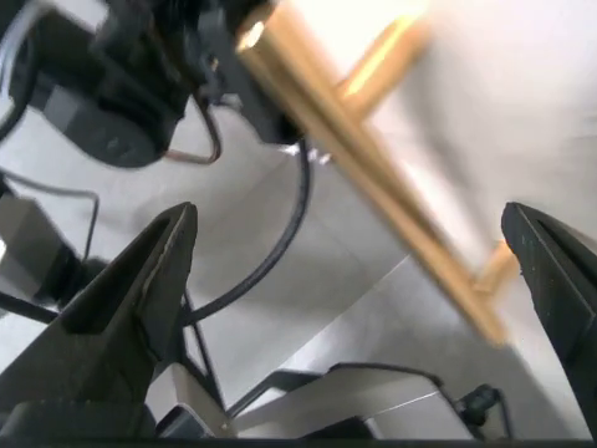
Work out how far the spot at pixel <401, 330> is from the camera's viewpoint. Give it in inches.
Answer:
Close to 31.8 inches.
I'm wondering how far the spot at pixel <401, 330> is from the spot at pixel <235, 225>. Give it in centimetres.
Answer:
Straight line: 38.8 centimetres.
